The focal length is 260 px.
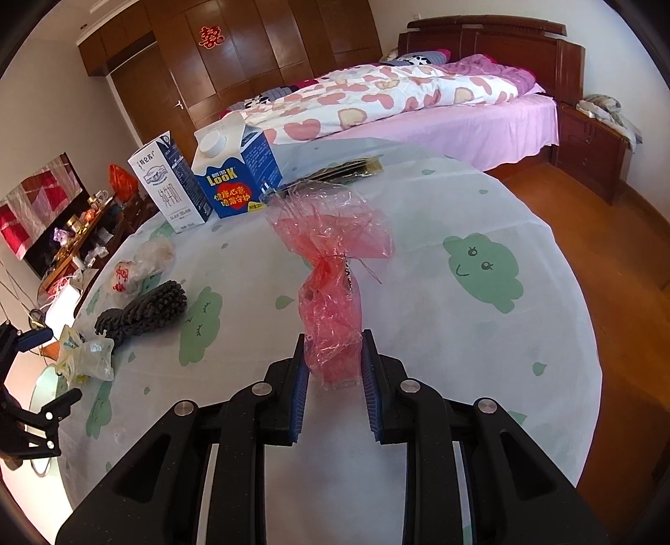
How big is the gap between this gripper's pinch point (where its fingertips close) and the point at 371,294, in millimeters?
45

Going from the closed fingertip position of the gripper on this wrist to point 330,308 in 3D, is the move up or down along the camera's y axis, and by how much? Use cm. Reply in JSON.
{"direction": "up", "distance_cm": 2.2}

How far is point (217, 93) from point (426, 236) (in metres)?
3.383

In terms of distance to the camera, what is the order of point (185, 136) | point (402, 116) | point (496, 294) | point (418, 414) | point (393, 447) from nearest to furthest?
point (418, 414)
point (393, 447)
point (496, 294)
point (402, 116)
point (185, 136)

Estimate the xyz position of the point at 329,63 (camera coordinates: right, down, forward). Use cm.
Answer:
(-2.3, -270.0, 249.7)

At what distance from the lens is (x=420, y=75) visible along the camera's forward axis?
1.082m

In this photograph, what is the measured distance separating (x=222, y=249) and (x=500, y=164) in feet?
4.778

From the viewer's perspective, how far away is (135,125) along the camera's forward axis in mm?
2445

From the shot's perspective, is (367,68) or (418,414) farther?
(367,68)

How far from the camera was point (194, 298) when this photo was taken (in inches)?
8.13

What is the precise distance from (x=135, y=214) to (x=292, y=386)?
2.191m

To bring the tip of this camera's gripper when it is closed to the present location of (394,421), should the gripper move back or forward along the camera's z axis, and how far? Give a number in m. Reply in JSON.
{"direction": "back", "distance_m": 0.066}

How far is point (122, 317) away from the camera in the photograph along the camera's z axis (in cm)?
18.1

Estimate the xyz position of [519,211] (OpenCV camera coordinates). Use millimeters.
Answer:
(146, -49, 159)

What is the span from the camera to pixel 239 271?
212 mm

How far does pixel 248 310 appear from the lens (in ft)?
0.594

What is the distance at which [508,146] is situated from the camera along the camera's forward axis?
947 millimetres

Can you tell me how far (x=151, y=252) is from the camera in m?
0.224

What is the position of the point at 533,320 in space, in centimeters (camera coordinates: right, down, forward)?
(11.1, 2.5, 10.9)

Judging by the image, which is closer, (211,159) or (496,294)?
(496,294)

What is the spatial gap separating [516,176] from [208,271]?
1615 millimetres

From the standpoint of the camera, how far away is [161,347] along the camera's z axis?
7.06 inches

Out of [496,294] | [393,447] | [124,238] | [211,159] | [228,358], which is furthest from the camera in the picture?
[124,238]

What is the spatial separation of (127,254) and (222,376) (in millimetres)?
312

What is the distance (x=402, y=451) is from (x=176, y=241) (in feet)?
1.091

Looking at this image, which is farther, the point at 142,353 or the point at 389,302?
the point at 142,353

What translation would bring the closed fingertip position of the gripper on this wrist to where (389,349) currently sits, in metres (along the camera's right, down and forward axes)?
(0.030, 0.003, 0.003)
